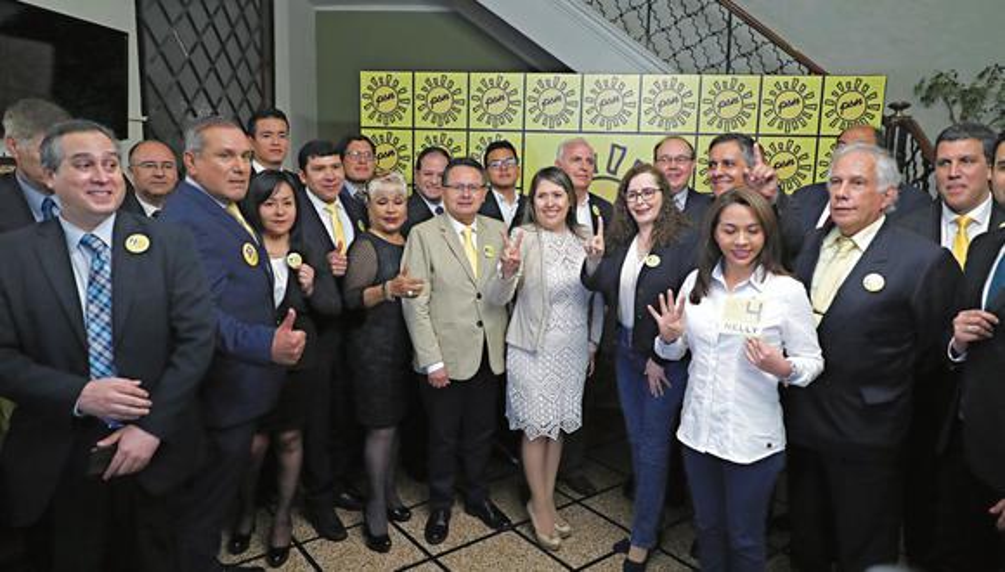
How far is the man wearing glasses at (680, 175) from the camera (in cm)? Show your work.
Opposite edges: (660, 139), (703, 220)
Real span: about 38.0 cm
Span in pixels = sqrt((703 - 660)^2 + (220 - 139)^2) = 92 px
Focal length: about 640 px
Depth = focal length * real span / span in pixels = 640 * 38.0 / 92 = 264.3 cm
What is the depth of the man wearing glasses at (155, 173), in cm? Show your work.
Opposite edges: (152, 139), (152, 216)
Real span: about 33.7 cm
Span in pixels = 216 - 139 = 77 px
Depth = focal length * real span / span in pixels = 640 * 33.7 / 77 = 280.1 cm
